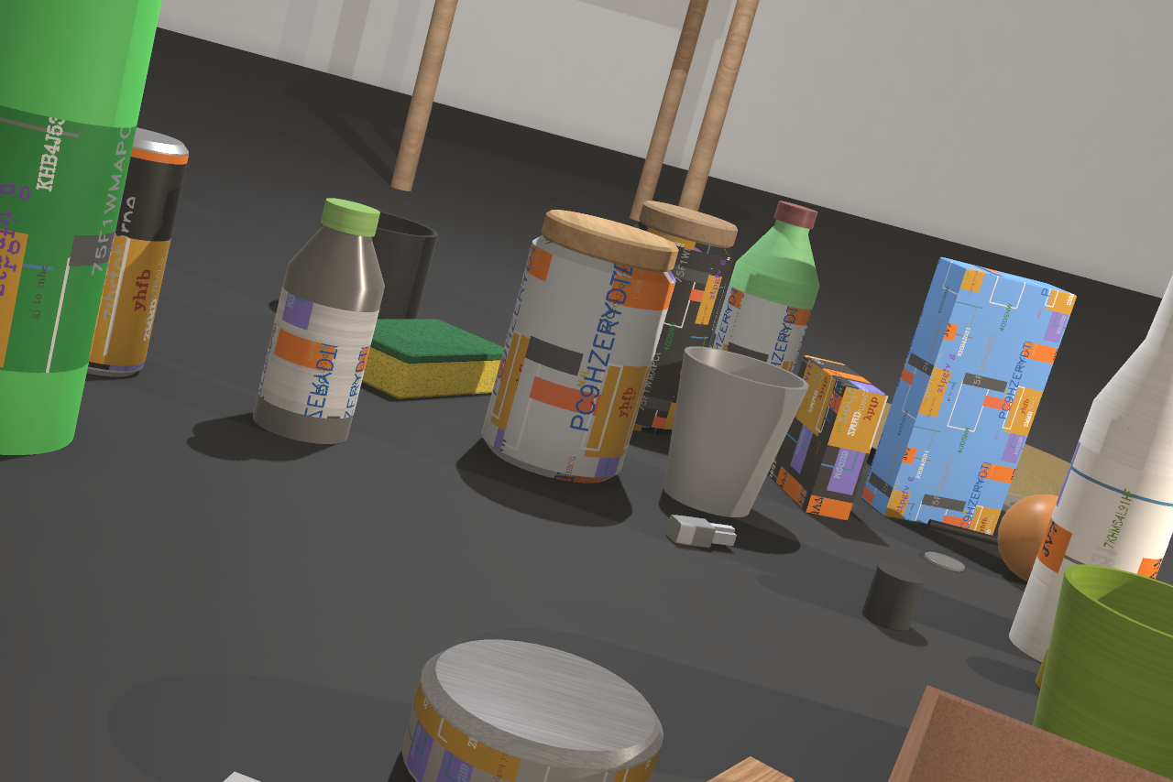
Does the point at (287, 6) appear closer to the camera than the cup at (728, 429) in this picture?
No
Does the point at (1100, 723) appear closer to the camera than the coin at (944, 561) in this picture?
Yes
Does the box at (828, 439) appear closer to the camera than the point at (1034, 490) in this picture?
Yes
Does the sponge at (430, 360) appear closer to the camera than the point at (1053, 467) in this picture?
Yes
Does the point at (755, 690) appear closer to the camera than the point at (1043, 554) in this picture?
Yes
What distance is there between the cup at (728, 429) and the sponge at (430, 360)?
8.2 inches
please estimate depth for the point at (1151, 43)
157.4 inches
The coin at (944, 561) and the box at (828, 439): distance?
4.1 inches
